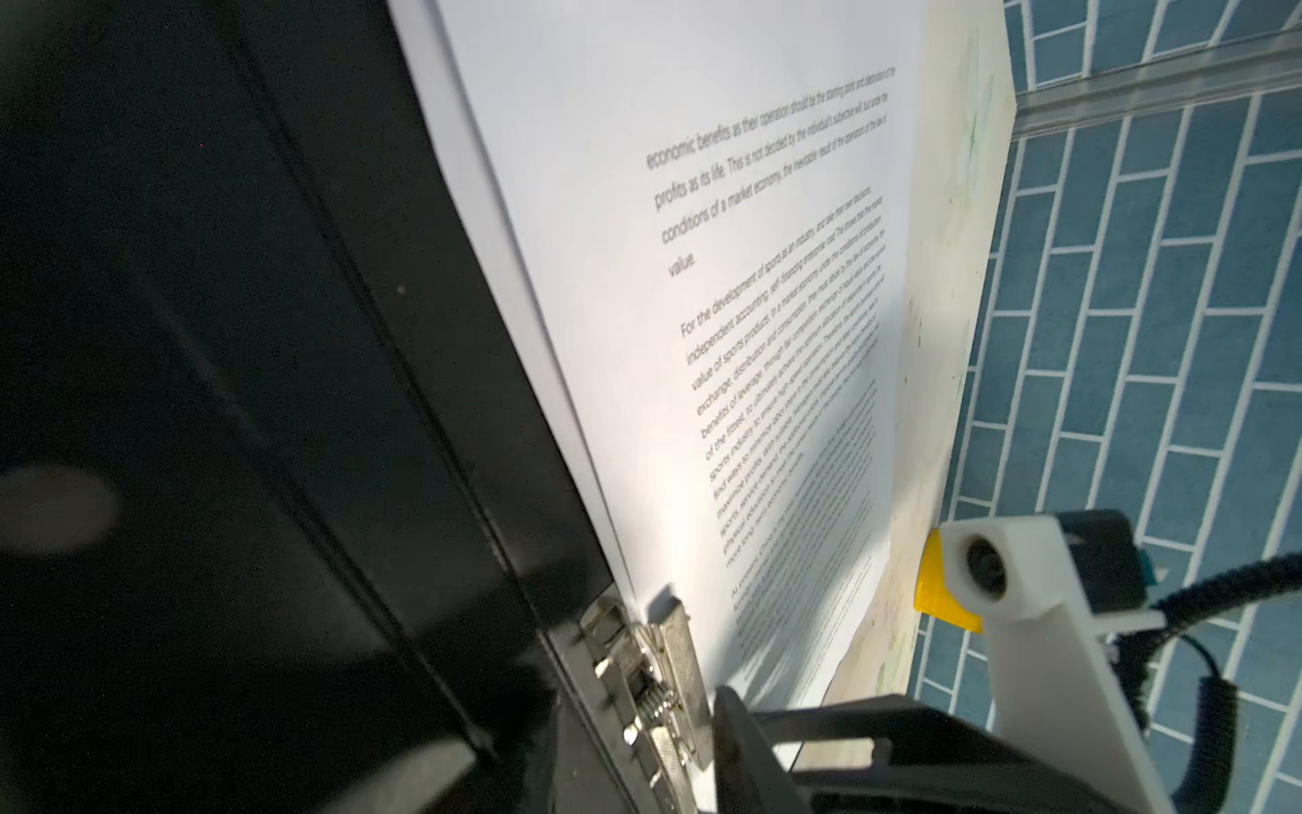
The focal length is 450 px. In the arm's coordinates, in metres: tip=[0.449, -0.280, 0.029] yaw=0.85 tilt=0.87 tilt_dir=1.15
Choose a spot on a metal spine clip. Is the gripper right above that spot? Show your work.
Metal spine clip: at (665, 670)
Going straight down, the gripper lands at: (591, 677)
Error right in the picture ≈ 0.023 m
Error up in the picture ≈ -0.011 m
Picture right, in the arm's axes = (cos(yaw), sin(yaw)) = (cos(0.85), sin(0.85)) = (0.660, 0.751)
Picture up, in the arm's axes = (-sin(yaw), cos(yaw)) = (-0.751, 0.660)
Move = error right × picture right + error up × picture up = 0.023 × (0.660, 0.751) + (-0.011) × (-0.751, 0.660) = (0.023, 0.010) m
New position = tip + move = (0.449, -0.280) + (0.023, 0.010) = (0.472, -0.270) m
Length of the move = √(0.023² + 0.010²) = 0.025 m
Lined up (within 0.02 m)? 0.025 ≥ 0.02, so no
